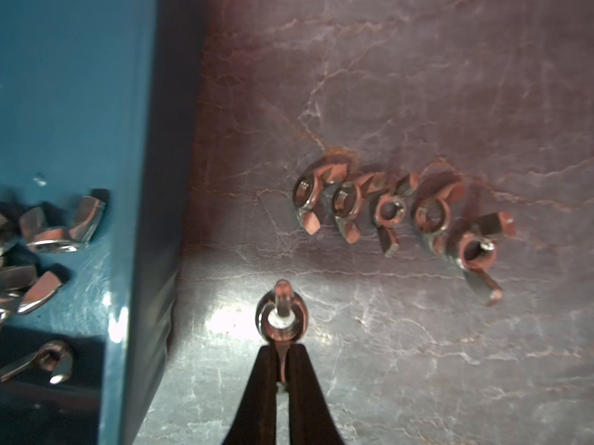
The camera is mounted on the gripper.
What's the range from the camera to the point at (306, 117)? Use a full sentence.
Seen from the camera, the point at (306, 117) lies at a depth of 0.113 metres.
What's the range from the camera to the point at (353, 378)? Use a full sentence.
Seen from the camera, the point at (353, 378) lies at a depth of 0.141 metres.
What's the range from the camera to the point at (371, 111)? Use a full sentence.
Seen from the camera, the point at (371, 111) lies at a depth of 0.114 metres.
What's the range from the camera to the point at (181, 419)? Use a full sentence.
Seen from the camera, the point at (181, 419) lies at a depth of 0.141 metres.
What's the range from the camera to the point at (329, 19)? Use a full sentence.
Seen from the camera, the point at (329, 19) lies at a depth of 0.106 metres.
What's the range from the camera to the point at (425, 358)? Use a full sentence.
Seen from the camera, the point at (425, 358) lies at a depth of 0.140 metres.
